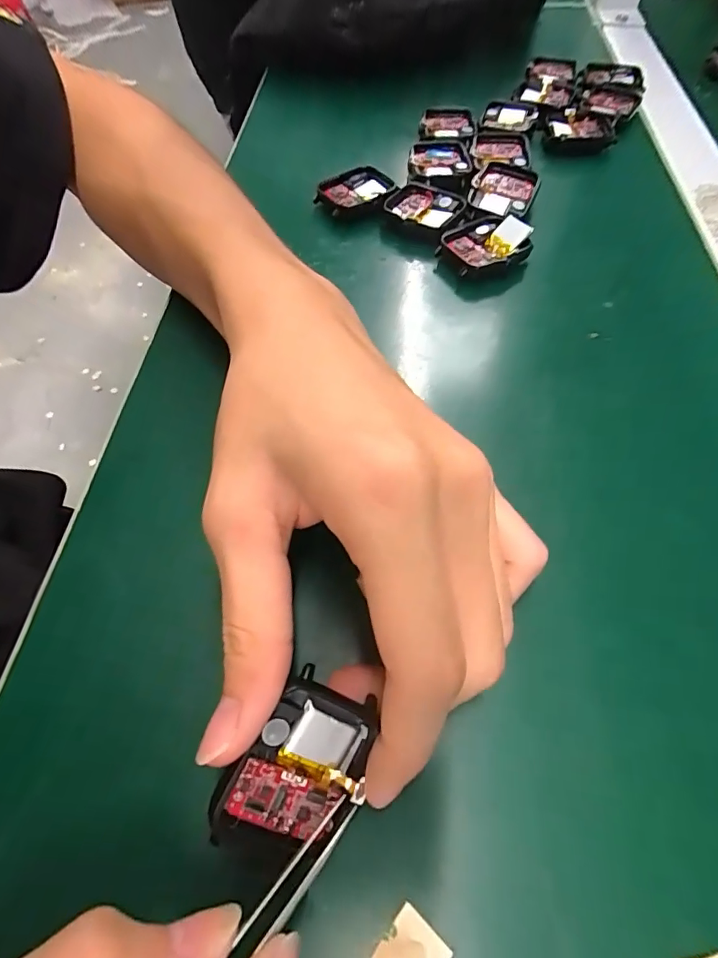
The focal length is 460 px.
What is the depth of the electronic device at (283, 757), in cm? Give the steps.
Opposite edges: (374, 697), (253, 860)
True size ≈ 5.6 cm
Size in the image = √((374 - 253)² + (860 - 697)²) = 203 px
Distance from the camera = focal length · true size / size in the image = 460 · 5.6 / 203 = 12.7 cm
